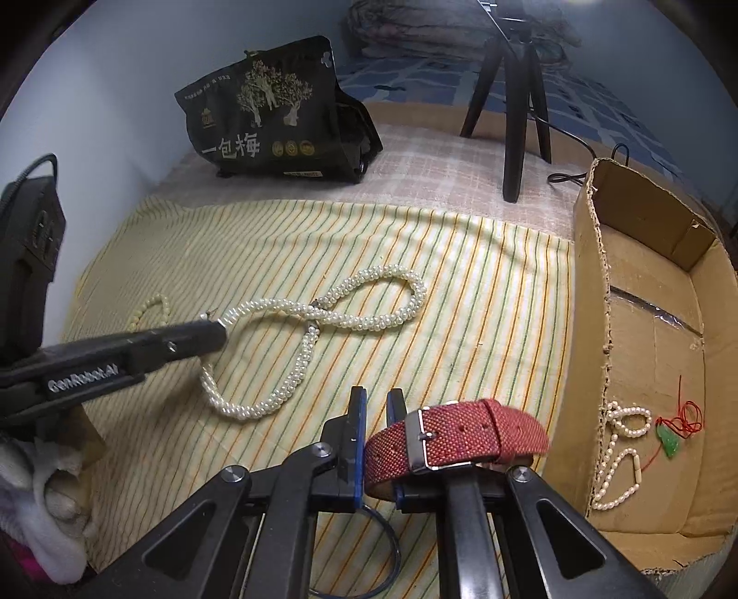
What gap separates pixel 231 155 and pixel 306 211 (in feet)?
0.486

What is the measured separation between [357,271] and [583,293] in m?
0.149

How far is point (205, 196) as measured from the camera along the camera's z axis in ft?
0.957

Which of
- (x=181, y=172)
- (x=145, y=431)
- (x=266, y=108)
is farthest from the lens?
(x=181, y=172)

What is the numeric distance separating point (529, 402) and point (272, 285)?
187 millimetres

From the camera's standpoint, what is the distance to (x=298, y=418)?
0.500 ft

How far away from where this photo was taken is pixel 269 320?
0.615ft

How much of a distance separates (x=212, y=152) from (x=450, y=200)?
29.4cm

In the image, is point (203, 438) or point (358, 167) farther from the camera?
point (358, 167)

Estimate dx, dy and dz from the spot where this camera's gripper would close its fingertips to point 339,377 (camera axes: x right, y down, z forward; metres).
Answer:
(-0.019, -0.004, 0.032)

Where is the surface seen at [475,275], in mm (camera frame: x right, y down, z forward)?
(69, -29, 177)

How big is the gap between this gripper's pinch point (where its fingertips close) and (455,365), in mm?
54

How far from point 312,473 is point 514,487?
0.057m

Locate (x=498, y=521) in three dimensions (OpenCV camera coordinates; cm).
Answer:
(3.7, 5.9, 6.1)

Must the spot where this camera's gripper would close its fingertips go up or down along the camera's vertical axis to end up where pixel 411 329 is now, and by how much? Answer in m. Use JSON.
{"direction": "up", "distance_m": 0.031}

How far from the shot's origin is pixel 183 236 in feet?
0.838

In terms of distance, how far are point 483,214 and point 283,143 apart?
0.647 feet

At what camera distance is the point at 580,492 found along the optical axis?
0.066 m

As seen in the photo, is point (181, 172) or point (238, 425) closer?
point (238, 425)

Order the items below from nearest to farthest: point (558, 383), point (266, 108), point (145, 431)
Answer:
point (558, 383)
point (145, 431)
point (266, 108)

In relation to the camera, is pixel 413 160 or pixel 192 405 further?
pixel 413 160

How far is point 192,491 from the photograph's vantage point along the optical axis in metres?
0.137

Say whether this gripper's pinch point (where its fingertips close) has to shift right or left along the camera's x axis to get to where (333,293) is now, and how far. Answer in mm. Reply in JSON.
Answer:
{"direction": "left", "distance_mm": 26}

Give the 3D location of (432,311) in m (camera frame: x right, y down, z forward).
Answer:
(0.038, -0.005, 0.171)

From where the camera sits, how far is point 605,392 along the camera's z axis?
2.95 inches

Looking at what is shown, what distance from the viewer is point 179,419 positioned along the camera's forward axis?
0.532 ft

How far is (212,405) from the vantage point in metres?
0.164
